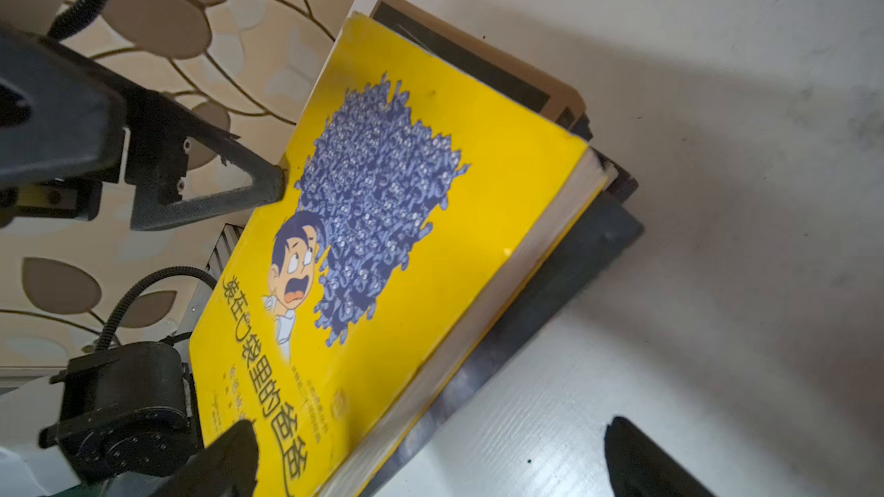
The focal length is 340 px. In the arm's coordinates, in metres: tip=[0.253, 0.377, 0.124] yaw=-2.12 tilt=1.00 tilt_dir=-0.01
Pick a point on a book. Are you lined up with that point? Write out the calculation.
Book: pixel (440, 186)
Spot straight below the gripper: (563, 412)
Error right in the picture ≈ 0.008 m, ignoring height (the point only appears left of the landing spot because of the viewpoint)
Error up in the picture ≈ 0.072 m
Picture right, in the arm's axes = (cos(yaw), sin(yaw)) = (cos(-2.12), sin(-2.12)) = (-0.522, -0.853)
Picture up, in the arm's axes = (-sin(yaw), cos(yaw)) = (0.853, -0.522)
Move = error right × picture right + error up × picture up = 0.008 × (-0.522, -0.853) + 0.072 × (0.853, -0.522) = (0.057, -0.044) m
New position = tip + move = (0.253, 0.377) + (0.057, -0.044) = (0.310, 0.333) m
Length of the move = √(0.057² + (-0.044)²) = 0.072 m
Lined up (within 0.02 m)? 0.072 ≥ 0.02, so no
